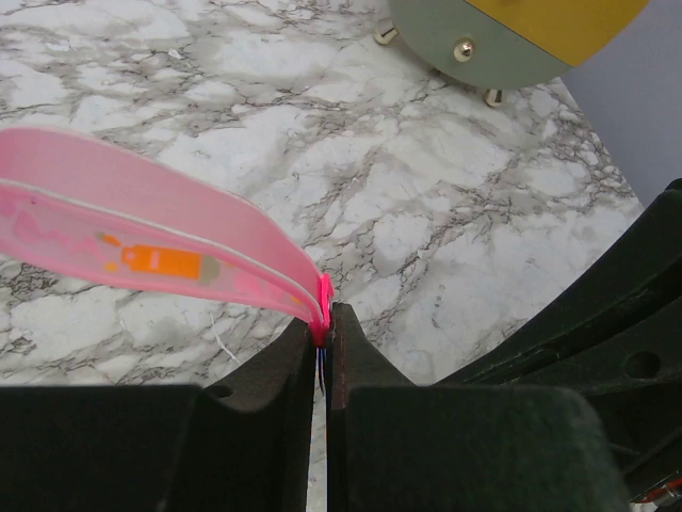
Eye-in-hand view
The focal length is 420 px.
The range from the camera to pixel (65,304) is 26.6 cm.
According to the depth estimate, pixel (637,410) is 14.2 cm from the camera.
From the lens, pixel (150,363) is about 27.3 cm away.
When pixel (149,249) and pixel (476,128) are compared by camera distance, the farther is pixel (476,128).
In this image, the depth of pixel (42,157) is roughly 7.4 cm.
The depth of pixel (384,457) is 3.0 cm.
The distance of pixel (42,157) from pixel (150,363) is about 22.9 cm.
